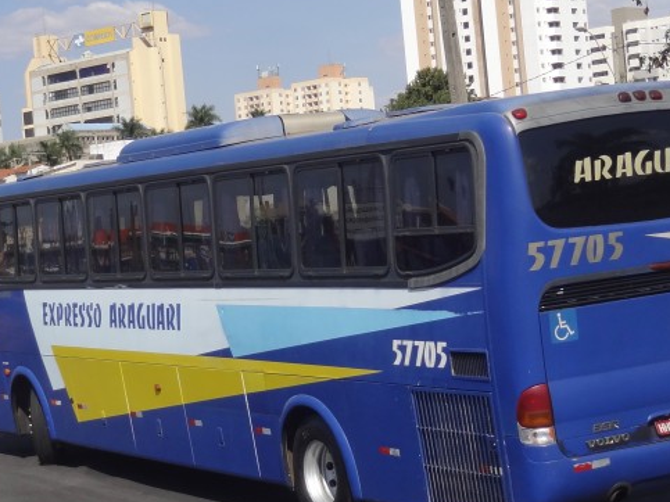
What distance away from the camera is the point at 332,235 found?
10457 millimetres

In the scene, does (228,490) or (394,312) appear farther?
(228,490)

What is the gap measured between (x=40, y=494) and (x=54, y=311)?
6.96 feet

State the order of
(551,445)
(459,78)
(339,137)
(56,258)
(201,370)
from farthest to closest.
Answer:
(459,78) > (56,258) > (201,370) > (339,137) > (551,445)

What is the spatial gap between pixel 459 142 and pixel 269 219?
265cm

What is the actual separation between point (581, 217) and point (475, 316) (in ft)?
3.06

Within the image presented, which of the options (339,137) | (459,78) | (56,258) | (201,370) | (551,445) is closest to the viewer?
(551,445)

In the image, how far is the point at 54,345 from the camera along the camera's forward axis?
15.3 metres

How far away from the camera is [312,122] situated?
41.7 ft

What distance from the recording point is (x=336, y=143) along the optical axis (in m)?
10.4

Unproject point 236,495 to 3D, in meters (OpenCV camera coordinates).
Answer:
(-0.94, 2.33, 13.24)

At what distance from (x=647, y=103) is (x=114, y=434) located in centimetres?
731

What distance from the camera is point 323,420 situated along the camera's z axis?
1067cm

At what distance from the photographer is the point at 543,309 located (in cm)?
860

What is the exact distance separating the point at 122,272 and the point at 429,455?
525cm

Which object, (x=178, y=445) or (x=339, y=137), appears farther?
(x=178, y=445)

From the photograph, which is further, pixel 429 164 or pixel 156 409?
pixel 156 409

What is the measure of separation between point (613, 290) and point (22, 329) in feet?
29.7

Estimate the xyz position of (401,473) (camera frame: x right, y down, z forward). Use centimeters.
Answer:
(47, 156, 973)

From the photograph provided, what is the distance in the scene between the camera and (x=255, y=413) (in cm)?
1159

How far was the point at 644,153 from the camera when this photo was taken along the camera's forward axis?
29.8 feet

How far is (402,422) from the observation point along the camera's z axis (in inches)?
381

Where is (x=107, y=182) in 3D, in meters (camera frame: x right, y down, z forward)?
(-2.28, -0.69, 13.93)
